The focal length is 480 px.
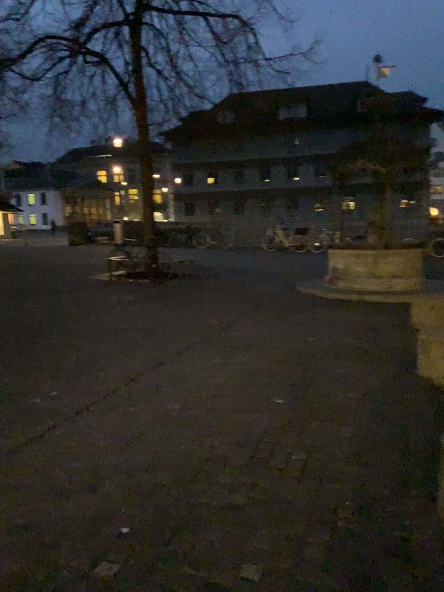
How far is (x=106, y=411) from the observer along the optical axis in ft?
11.2

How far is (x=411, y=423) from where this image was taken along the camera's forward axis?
10.6 feet

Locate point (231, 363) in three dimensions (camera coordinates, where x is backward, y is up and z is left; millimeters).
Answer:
(-4617, -701, -97)

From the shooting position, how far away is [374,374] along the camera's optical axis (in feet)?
13.8

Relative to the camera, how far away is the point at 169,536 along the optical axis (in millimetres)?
2045

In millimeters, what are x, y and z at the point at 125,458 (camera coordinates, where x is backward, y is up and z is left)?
(-2730, -948, 542)

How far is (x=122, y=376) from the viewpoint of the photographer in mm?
4168

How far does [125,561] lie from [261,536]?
57 cm

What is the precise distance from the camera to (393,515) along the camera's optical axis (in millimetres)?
2189

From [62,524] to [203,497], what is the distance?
0.65m

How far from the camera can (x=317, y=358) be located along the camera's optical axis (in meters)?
4.72

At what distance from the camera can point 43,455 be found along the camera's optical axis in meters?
2.75

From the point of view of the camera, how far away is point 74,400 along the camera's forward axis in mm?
3609

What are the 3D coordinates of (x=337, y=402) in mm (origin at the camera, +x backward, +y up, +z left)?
(-3588, -836, -863)

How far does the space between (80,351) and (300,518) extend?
129 inches

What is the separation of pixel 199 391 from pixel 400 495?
1.84 metres

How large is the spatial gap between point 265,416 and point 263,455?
1.93 feet
